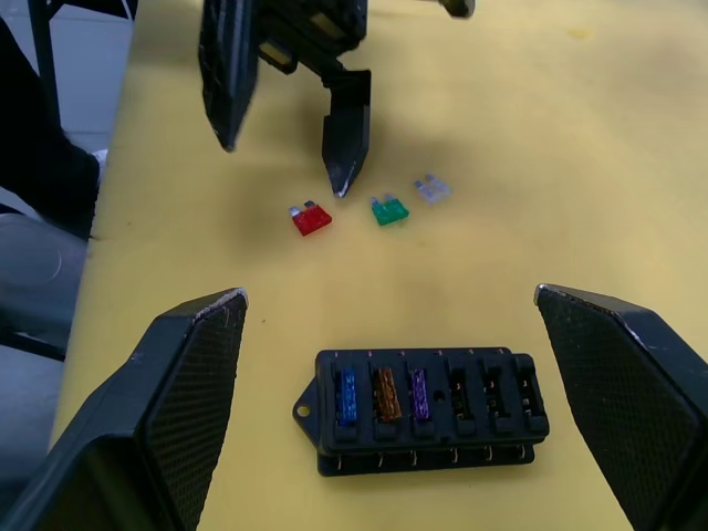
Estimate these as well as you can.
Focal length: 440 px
Measure how far the surface at (581, 318) and the fuse box @ (441, 429) are from each other. I need it in cm. Answer in a sentence.
distance from the surface at (581, 318) to the fuse box @ (441, 429) is roughly 9.7 centimetres
Depth to the fuse box @ (441, 429), please. I need it in cm. Answer in a sentence.
In this image, the depth of the fuse box @ (441, 429) is roughly 16.6 centimetres.
What is the distance between the camera and the surface at (581, 318) (cm)? Answer in a sentence.
The camera is separated from the surface at (581, 318) by 8.6 centimetres.
How far from the surface at (691, 392) is the surface at (310, 310) (cm)? Answer in a sentence.
A string stretched from the surface at (310, 310) to the surface at (691, 392) would measure 16.5 centimetres.
How much distance separates the camera from the surface at (145, 211) (cm)? Answer in a sentence.
The depth at the surface at (145, 211) is 21.8 centimetres.
